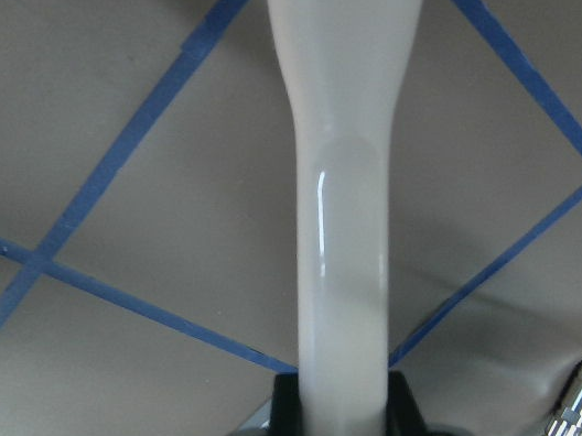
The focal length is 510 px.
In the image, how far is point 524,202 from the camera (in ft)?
1.04

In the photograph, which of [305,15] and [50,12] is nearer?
[305,15]

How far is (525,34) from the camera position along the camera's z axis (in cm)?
25.5

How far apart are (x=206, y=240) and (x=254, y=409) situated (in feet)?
0.51

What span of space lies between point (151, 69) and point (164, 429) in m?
0.26

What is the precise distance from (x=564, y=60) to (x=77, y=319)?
30.4cm

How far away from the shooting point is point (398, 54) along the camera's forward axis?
0.430ft

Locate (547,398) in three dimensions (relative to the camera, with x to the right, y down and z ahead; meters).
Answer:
(0.227, 0.160, 0.447)

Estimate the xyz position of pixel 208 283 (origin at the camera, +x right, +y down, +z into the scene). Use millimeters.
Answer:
(-48, 39, 301)

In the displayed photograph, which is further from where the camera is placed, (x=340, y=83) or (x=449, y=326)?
(x=449, y=326)

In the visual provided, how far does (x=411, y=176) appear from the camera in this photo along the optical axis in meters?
0.29

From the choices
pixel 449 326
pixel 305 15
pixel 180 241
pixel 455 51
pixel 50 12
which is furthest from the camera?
pixel 449 326

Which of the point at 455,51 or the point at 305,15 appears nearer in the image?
the point at 305,15

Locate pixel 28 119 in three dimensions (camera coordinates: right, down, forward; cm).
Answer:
(-11.7, -4.4, 23.0)

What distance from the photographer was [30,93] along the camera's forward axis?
22.4 cm

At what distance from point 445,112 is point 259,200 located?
0.11 meters

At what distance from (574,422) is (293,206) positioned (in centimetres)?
32.1

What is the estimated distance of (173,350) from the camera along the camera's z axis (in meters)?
0.33

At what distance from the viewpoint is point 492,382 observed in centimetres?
41.5

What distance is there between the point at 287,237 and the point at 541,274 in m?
0.19

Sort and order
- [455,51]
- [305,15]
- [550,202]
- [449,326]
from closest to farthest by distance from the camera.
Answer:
[305,15] < [455,51] < [550,202] < [449,326]

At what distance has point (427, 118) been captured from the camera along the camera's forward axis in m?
0.27

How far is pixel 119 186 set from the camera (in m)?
0.26
